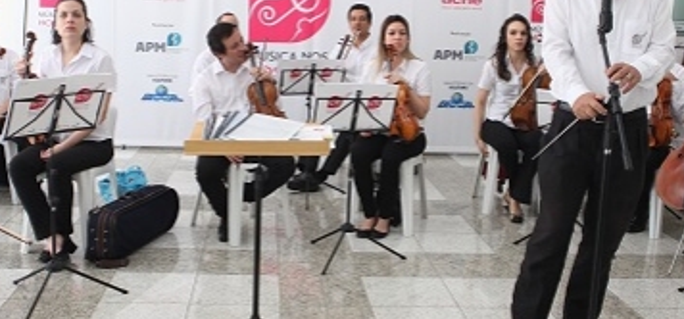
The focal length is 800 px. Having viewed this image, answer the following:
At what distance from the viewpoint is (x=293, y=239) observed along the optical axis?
4595 millimetres

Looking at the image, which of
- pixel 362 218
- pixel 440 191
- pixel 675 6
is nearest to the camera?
pixel 362 218

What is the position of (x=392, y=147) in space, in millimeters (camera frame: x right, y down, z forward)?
(294, -74, 4699)

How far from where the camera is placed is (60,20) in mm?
4205

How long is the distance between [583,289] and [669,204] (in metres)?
1.25

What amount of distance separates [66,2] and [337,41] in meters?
3.35

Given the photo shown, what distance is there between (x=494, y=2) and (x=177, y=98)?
10.0 ft

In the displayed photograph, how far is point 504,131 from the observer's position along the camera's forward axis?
5166mm

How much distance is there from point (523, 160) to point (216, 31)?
2124mm

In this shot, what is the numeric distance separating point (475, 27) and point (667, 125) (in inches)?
119

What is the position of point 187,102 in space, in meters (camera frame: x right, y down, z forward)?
(-1.40, -0.51, 7.18)

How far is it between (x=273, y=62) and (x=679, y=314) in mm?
4067

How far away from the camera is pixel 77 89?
11.7 feet

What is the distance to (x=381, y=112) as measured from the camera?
4.32m

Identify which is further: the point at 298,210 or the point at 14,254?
the point at 298,210

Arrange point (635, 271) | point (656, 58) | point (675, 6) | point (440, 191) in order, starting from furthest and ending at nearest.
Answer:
point (675, 6) → point (440, 191) → point (635, 271) → point (656, 58)

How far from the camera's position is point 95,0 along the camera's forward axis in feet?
22.9

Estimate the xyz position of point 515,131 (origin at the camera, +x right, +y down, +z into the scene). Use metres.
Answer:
(1.11, -0.18, 5.18)

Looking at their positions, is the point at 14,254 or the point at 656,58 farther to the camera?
the point at 14,254

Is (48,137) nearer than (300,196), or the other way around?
(48,137)

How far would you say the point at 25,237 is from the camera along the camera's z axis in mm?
4274

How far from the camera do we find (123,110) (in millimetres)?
7143

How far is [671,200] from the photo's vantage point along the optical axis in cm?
407
